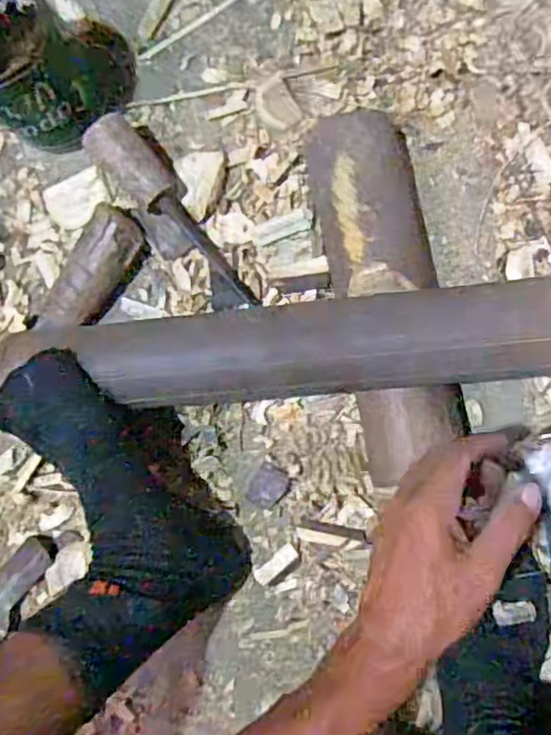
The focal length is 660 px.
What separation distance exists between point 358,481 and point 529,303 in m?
0.210

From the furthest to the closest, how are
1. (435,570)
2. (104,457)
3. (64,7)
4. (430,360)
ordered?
(64,7) > (104,457) > (430,360) > (435,570)

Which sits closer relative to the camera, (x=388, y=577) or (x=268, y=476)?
(x=388, y=577)

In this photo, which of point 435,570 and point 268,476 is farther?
point 268,476

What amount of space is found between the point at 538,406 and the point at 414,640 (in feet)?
0.788

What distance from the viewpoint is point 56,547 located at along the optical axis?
0.599 metres

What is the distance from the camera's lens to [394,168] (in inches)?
20.52

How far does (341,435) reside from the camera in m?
0.557

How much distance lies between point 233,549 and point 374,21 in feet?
1.540

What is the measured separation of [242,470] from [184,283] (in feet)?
0.555

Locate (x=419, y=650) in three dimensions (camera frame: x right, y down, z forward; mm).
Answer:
(82, 160, 364)

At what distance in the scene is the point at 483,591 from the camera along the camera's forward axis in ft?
1.228

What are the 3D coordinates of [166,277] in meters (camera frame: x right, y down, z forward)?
(-0.094, -0.078, 0.583)

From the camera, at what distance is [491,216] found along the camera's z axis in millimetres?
534

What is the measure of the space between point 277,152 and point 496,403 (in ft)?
0.930

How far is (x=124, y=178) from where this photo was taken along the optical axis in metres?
0.564

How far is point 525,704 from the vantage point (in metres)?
0.489

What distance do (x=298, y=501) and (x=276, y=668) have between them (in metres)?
0.147

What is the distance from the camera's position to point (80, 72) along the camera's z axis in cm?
55.1

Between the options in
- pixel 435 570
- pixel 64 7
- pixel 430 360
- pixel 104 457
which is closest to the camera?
pixel 435 570

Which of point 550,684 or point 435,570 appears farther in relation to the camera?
point 550,684

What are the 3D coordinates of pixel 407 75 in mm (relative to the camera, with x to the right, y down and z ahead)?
(111, -245, 543)

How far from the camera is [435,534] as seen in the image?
383 mm
